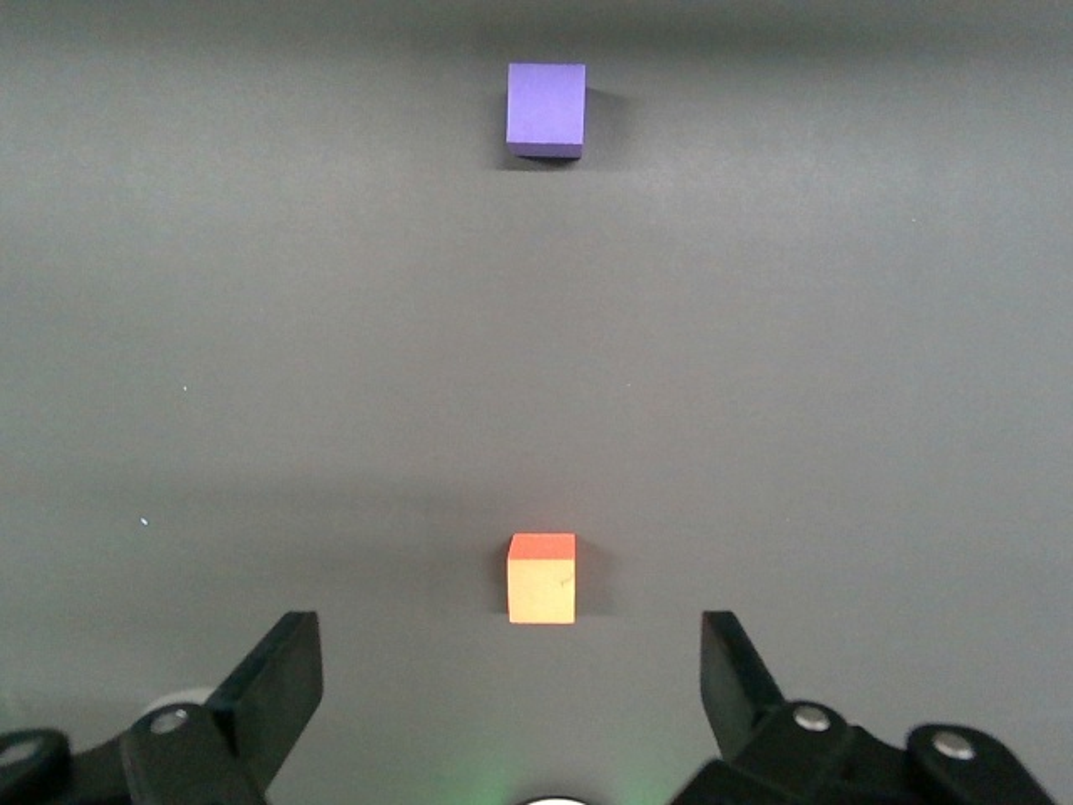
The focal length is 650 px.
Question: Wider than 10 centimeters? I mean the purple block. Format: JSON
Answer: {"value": false}

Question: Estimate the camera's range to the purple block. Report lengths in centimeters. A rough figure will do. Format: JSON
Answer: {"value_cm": 52}

